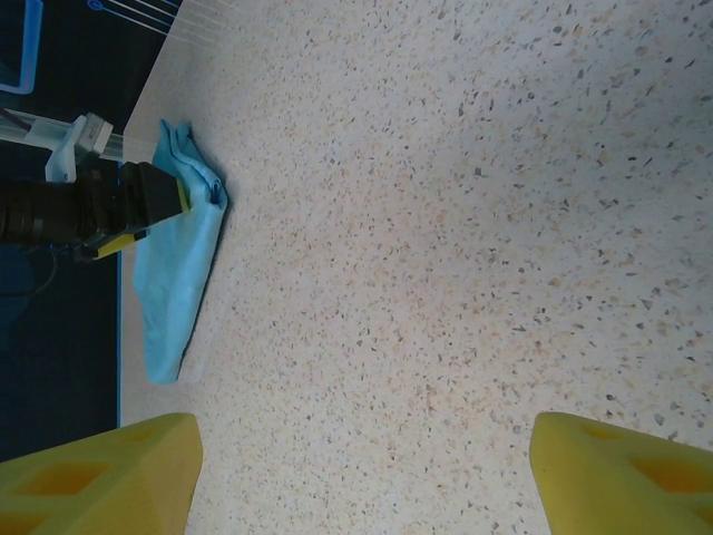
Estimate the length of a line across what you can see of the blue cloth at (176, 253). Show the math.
True span ≈ 25.5 cm
Opposite edges: (152, 381), (196, 148)
Apparent span = √((196 − 152)² + (381 − 148)²) = 237 px
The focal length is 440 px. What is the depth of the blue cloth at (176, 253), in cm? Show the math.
Depth = focal length × true span ÷ apparent span = 440 × 25.5 ÷ 237 = 47.3 cm
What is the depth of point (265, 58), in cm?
35.5
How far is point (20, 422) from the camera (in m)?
0.675
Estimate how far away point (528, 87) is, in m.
0.170
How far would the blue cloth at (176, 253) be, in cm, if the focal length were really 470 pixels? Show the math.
Depth = focal length × true span ÷ apparent span = 470 × 25.5 ÷ 237 = 50.6 cm
